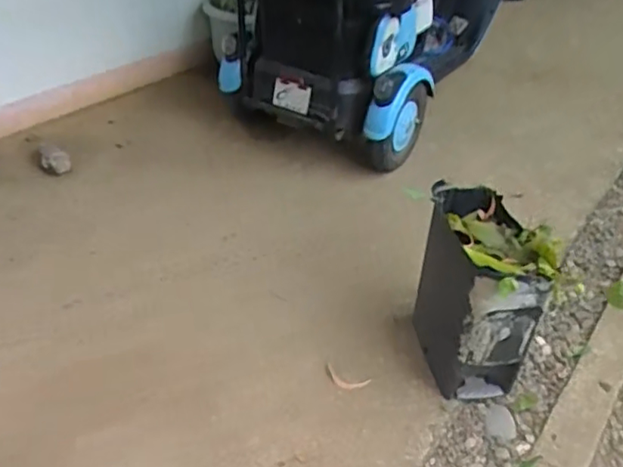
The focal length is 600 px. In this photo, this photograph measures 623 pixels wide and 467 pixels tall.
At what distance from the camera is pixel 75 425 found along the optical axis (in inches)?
51.31

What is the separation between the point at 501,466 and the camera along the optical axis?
1.346 m

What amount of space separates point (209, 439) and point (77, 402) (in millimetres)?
308

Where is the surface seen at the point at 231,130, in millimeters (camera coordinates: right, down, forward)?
(-332, -429, 2495)

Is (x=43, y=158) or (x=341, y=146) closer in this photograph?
(x=43, y=158)

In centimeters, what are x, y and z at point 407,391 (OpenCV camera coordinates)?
(23.7, 39.1, 148.9)

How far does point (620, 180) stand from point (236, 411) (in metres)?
1.902

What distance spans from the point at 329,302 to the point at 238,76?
1.091 metres

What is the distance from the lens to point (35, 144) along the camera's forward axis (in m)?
2.035

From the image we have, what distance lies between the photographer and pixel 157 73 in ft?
8.626

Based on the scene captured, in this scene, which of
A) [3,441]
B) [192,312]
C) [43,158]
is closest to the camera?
[3,441]

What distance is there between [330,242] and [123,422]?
92.6cm

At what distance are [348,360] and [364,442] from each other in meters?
0.241

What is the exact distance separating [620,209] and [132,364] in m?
1.880

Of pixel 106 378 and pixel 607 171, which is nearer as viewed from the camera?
pixel 106 378

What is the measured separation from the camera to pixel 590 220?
2.224 meters

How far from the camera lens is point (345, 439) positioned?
4.509 feet

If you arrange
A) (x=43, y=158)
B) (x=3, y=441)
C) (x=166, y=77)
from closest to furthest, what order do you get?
(x=3, y=441) → (x=43, y=158) → (x=166, y=77)

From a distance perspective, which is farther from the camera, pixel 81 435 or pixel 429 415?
pixel 429 415

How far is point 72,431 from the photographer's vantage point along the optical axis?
1298 mm

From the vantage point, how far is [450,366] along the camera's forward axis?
4.849 feet

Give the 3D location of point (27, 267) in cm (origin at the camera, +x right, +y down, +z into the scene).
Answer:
(-80.3, 9.7, 169.7)

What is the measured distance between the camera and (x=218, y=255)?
1.899 metres
